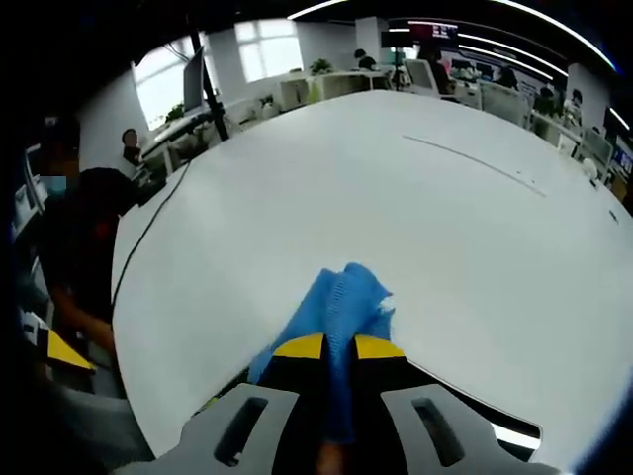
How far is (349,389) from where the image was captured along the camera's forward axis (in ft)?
0.272

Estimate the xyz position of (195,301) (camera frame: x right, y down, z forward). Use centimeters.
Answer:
(-12.8, 5.7, 16.6)

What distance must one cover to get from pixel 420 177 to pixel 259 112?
4.824m

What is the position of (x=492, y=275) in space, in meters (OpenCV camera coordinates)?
(0.145, 0.030, 0.142)

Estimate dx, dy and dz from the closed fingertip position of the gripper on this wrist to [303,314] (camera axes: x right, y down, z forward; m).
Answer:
(-0.028, -0.007, 0.006)

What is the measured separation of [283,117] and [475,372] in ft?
2.439

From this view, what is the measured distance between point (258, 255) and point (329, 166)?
0.171 metres

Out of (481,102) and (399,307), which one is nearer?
(399,307)

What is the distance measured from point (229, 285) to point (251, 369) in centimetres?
8.8

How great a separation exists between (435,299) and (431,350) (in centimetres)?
4.1

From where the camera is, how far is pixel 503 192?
213 millimetres

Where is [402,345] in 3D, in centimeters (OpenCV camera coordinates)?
(5.0, 7.0, 12.2)

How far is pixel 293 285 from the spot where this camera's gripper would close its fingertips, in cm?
6.0

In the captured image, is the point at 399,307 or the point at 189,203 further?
the point at 189,203

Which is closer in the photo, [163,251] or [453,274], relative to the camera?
[453,274]

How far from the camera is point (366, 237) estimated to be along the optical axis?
0.191m

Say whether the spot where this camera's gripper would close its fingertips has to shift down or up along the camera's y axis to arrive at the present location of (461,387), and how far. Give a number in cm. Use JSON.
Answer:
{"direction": "down", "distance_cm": 4.1}

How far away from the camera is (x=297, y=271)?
0.176m

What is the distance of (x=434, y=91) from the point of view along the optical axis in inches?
50.78

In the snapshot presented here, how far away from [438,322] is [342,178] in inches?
8.05

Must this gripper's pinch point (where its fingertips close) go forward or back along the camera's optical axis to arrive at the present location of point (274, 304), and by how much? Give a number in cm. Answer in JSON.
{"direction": "forward", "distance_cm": 3.0}

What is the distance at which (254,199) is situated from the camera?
262 millimetres

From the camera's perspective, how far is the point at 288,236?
207 mm

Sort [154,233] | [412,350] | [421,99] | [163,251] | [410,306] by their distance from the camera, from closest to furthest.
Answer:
[412,350] < [410,306] < [163,251] < [154,233] < [421,99]

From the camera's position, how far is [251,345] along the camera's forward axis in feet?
0.443

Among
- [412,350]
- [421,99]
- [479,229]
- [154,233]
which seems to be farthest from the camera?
[421,99]

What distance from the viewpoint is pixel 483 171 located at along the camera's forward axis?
0.819ft
